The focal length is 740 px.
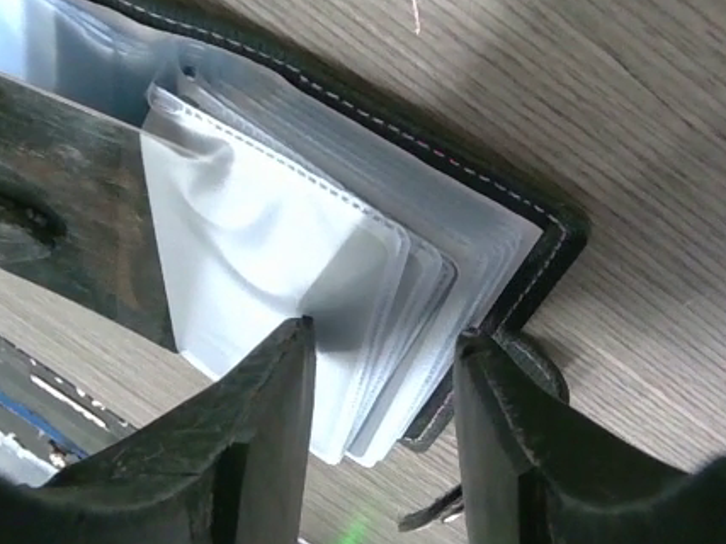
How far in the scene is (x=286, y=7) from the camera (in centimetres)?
12.4

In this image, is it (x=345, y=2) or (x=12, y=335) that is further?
(x=12, y=335)

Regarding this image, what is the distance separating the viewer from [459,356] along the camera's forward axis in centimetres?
13.5

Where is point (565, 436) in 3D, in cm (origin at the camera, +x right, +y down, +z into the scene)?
(2.4, 1.9, 8.7)

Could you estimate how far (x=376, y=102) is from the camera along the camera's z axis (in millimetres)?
130

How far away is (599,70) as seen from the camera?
0.106 m

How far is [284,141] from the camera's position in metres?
0.132

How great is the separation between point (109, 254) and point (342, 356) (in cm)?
5.7

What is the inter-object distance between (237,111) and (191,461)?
72 mm

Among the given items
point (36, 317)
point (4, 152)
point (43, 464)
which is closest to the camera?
point (4, 152)

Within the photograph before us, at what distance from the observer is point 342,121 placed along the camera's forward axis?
0.432ft

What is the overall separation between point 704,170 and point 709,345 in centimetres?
4.0

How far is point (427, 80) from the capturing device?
121mm

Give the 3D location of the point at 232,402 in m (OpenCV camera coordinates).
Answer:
(-0.017, 0.017, 0.101)

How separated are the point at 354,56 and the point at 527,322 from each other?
0.065m

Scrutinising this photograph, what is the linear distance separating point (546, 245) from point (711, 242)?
2.7 centimetres

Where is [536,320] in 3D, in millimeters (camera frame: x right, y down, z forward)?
(36, 10, 151)

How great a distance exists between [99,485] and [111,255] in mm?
105

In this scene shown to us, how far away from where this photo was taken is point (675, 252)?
12.3cm

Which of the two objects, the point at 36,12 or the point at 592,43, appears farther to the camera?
the point at 36,12

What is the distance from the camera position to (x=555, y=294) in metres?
0.144

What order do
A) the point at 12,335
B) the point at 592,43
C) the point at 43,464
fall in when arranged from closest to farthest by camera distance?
the point at 592,43 < the point at 12,335 < the point at 43,464

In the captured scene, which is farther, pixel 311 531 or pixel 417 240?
pixel 311 531
